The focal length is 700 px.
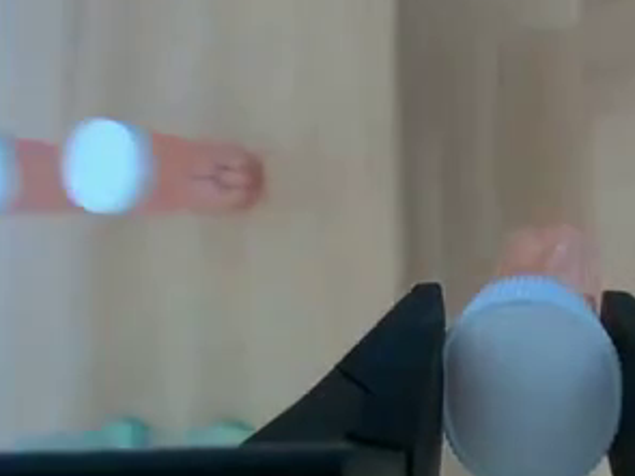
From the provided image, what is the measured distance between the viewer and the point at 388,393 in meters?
0.072

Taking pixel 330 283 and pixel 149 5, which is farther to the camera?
pixel 149 5

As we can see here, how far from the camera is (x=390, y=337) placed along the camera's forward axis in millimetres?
87

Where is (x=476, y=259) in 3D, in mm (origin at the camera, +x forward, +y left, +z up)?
(367, -86, -12)

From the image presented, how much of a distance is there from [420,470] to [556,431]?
0.027 metres

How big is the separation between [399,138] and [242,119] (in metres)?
0.063

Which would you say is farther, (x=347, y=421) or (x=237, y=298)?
(x=237, y=298)

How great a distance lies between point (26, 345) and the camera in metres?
0.314

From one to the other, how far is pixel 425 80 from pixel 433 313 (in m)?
0.307

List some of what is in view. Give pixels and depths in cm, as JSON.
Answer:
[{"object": "pink bottle", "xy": [526, 382], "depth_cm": 8.6}]

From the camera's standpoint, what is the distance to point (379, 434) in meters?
0.065

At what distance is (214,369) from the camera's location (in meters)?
0.268

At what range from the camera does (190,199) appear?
0.779 ft

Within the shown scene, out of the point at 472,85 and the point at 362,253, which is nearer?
the point at 362,253

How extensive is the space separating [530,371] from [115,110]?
0.790ft

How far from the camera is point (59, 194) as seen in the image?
0.851 feet

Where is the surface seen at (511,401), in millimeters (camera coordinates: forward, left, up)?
(87, -25, -21)

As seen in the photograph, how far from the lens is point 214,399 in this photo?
0.879 ft
